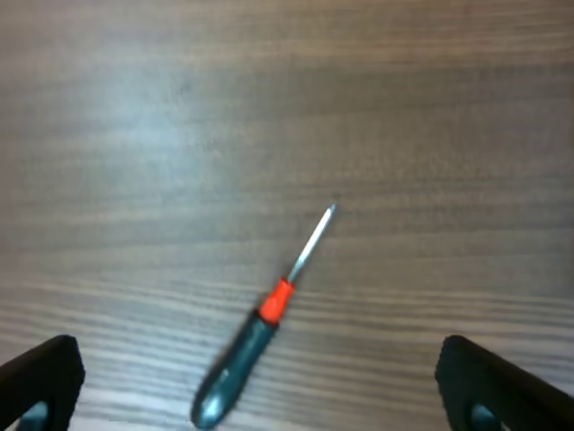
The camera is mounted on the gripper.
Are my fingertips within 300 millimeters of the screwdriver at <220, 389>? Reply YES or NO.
YES
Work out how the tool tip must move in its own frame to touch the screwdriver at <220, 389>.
left by 22 millimeters / down by 105 millimeters / forward by 77 millimeters
